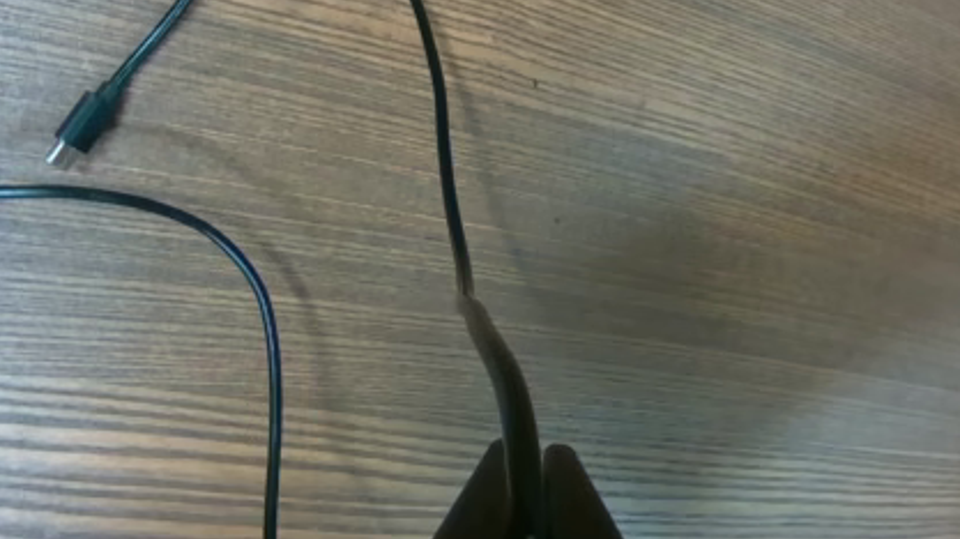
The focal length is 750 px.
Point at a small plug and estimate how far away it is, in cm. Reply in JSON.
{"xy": [90, 118], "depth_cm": 21.4}
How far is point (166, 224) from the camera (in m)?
0.229
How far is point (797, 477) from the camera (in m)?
0.354
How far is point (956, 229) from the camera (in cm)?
36.5
